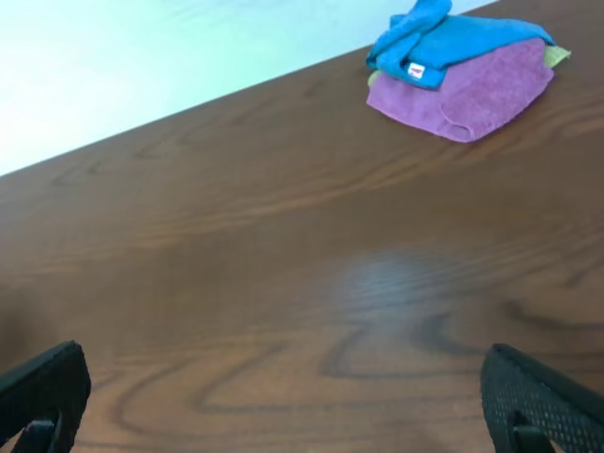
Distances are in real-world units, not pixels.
Kindly provide the distance between the spot at pixel <254, 317> and the spot at pixel <53, 398>. -> 371 millimetres
what is distance of the spot at pixel <599, 146> to the camera -> 448 millimetres
What's the camera's distance to the spot at pixel <556, 181>? -> 437 millimetres
